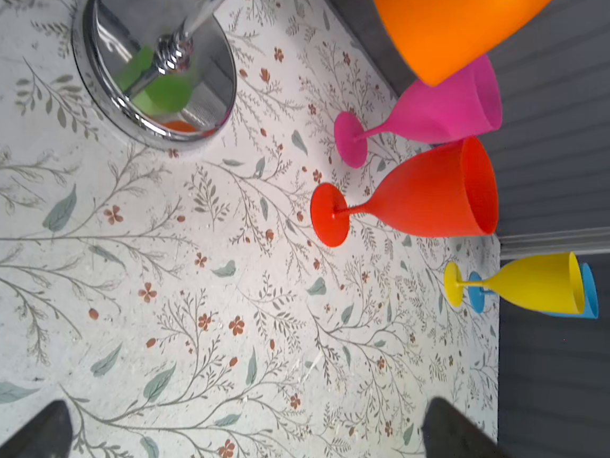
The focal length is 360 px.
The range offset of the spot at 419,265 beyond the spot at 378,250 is 8.8 cm.
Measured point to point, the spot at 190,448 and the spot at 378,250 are 34.0 cm apart.
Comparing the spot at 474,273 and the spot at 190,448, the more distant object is the spot at 474,273.
